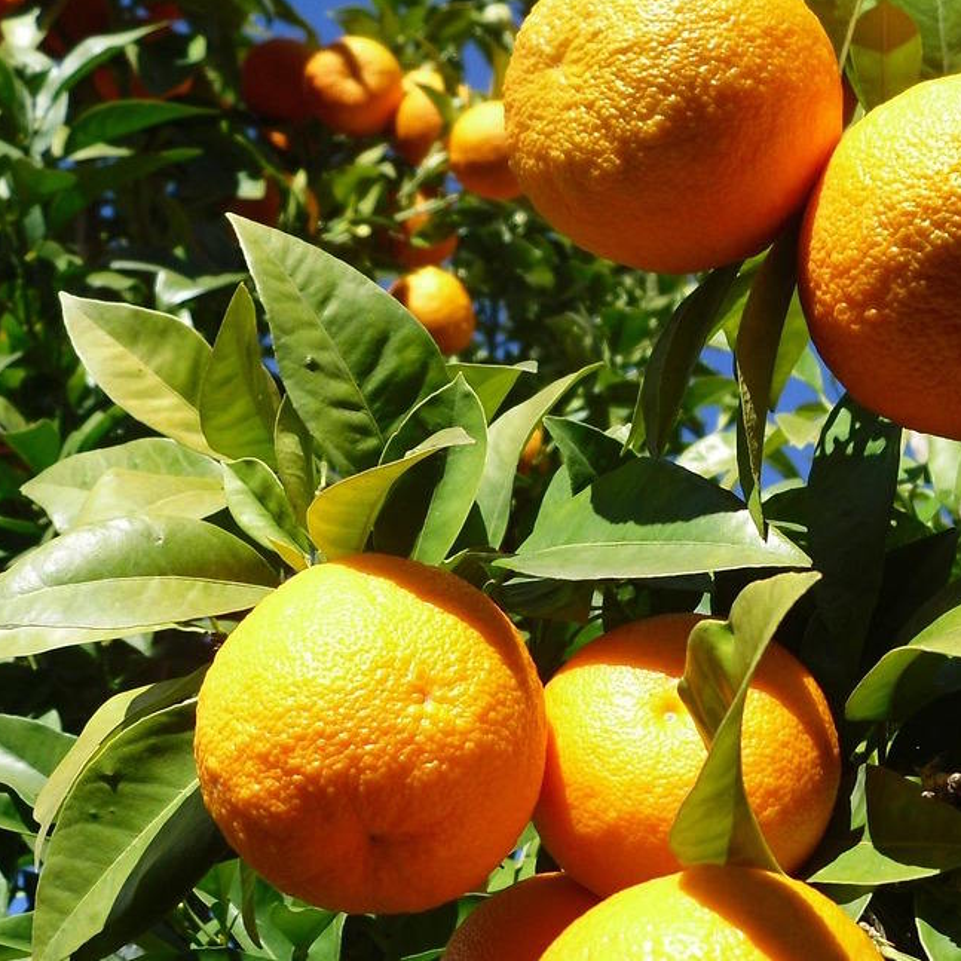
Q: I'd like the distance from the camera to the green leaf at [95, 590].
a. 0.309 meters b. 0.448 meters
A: b. 0.448 meters
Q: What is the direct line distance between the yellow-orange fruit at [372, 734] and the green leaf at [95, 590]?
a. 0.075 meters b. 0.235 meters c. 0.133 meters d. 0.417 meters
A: a. 0.075 meters
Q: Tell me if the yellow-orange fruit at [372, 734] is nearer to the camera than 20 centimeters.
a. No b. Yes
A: a. No
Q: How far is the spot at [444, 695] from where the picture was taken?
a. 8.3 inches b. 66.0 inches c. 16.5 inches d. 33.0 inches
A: c. 16.5 inches
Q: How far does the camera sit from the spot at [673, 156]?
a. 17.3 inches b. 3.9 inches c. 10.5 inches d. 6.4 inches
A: a. 17.3 inches
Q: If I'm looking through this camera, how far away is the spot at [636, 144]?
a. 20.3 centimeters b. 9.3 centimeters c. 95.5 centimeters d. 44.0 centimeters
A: d. 44.0 centimeters
